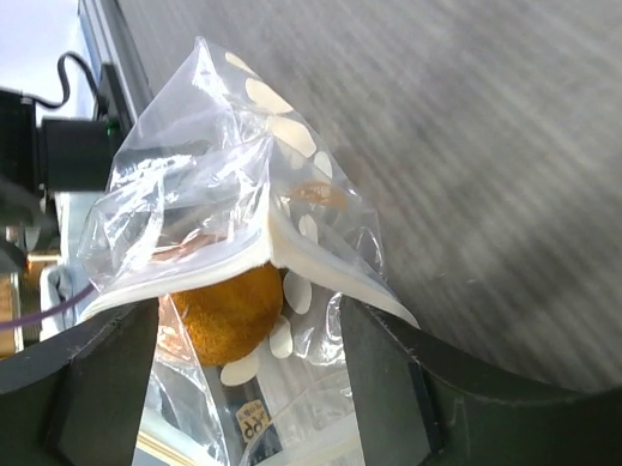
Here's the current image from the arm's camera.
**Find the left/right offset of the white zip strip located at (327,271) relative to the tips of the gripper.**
right 20 millimeters

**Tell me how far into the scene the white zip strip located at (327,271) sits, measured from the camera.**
111 millimeters

